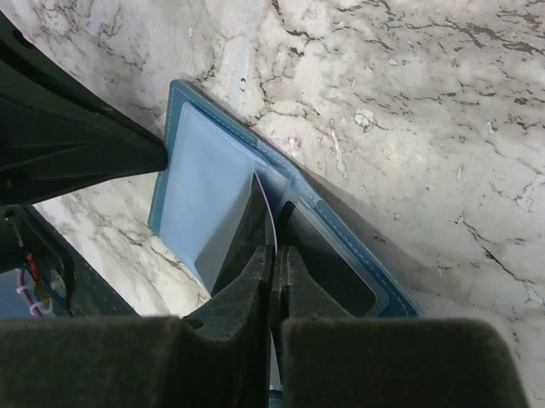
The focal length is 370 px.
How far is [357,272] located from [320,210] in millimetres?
28

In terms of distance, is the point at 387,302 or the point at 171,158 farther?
the point at 171,158

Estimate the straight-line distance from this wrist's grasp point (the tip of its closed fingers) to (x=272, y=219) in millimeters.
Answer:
17

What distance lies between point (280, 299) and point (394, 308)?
6.8 cm

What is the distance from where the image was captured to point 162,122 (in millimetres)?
211

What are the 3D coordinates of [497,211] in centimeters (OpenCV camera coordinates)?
(7.1, 0.2, 11.2)

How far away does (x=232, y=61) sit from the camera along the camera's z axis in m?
0.166

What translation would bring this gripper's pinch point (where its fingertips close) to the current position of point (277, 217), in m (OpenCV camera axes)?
(0.000, -0.014, 0.012)

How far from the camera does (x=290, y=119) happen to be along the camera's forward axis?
154 millimetres

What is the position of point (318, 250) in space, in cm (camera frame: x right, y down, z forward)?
(1.9, 1.9, 15.0)

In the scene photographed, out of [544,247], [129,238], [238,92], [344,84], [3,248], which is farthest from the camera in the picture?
[3,248]

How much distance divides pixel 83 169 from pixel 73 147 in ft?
0.047

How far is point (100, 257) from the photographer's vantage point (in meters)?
0.317

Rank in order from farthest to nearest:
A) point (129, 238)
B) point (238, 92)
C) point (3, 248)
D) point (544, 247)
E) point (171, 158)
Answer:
point (3, 248) → point (129, 238) → point (171, 158) → point (238, 92) → point (544, 247)

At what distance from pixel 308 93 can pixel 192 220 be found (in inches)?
3.88

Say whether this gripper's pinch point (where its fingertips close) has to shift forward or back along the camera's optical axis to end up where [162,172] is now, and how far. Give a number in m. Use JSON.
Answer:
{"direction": "forward", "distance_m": 0.064}

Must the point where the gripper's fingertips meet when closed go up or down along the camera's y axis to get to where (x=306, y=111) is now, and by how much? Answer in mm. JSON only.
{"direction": "up", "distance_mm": 56}

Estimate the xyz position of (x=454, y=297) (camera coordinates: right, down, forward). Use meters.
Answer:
(0.065, 0.034, 0.128)

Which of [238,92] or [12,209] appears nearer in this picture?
[238,92]

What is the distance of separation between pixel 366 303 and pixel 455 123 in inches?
2.90

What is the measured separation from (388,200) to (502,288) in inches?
1.89

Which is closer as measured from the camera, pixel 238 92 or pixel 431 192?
pixel 431 192

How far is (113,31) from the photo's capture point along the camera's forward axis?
218mm

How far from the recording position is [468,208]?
0.117m

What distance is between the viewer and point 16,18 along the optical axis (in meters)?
0.294

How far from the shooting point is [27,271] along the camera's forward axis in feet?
1.502

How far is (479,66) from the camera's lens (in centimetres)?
10.5
